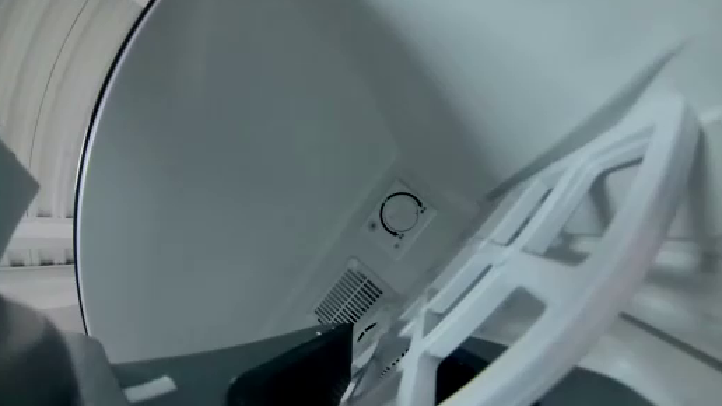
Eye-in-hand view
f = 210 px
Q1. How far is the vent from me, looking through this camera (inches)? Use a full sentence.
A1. From the look of it, the vent is 9.0 in from the camera.

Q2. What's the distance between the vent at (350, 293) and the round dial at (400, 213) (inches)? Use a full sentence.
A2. Taking depth into account, the vent and the round dial are 4.1 in apart.

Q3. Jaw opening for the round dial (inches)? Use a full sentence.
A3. For the round dial, the width is 1.8 in.

